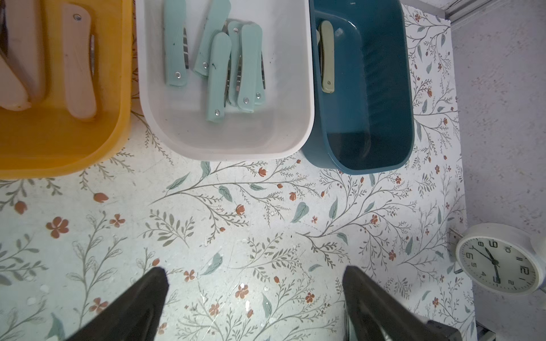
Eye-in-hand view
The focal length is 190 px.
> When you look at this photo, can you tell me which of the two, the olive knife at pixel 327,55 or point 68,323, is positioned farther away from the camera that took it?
The olive knife at pixel 327,55
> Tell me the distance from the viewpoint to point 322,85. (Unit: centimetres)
28.0 cm
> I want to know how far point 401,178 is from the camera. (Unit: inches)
13.6 in
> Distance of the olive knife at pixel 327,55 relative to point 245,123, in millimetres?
162 mm
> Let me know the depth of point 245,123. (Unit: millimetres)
235 mm
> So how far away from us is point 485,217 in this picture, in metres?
0.458 m
